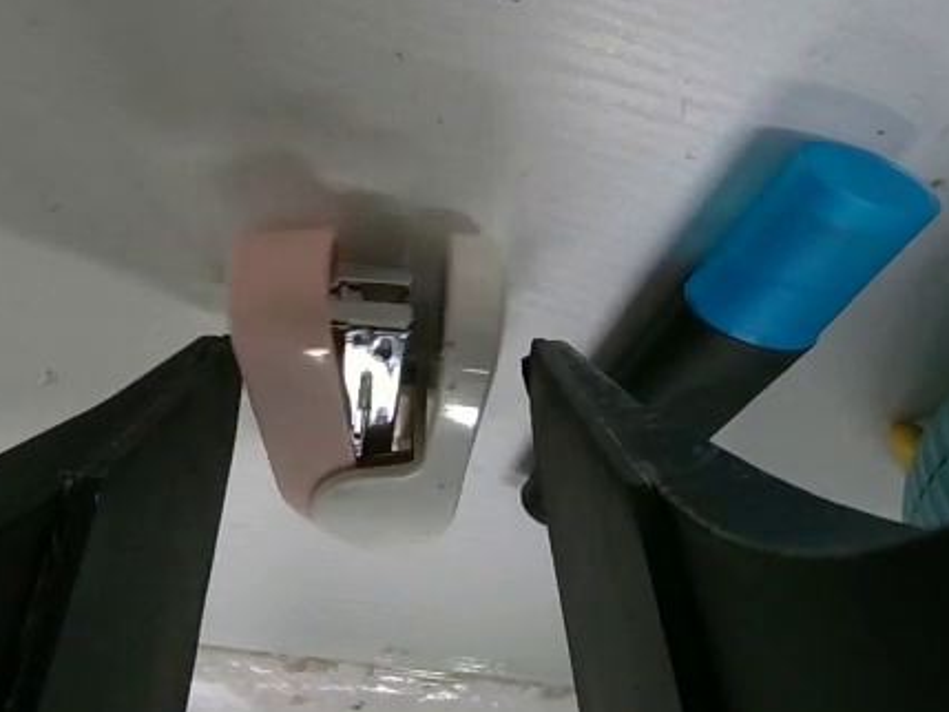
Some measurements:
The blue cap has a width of 1 in.
